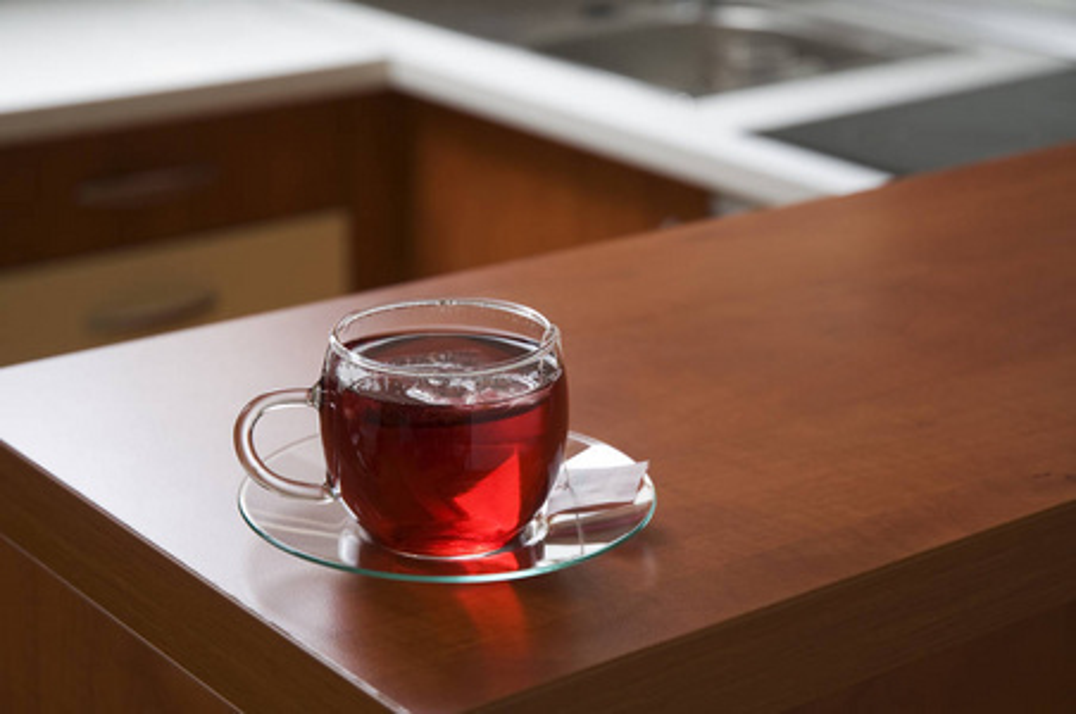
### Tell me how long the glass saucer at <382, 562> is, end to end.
Roughly 14.1 centimeters at its longest.

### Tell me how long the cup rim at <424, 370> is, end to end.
Roughly 8.1 centimeters at its longest.

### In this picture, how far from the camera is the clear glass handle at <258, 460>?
Roughly 98.3 centimeters.

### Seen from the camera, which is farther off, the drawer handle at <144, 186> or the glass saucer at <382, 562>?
The drawer handle is deeper.

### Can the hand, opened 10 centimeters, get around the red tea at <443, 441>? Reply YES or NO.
YES

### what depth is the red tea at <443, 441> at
It's roughly 92.9 centimeters from the lens.

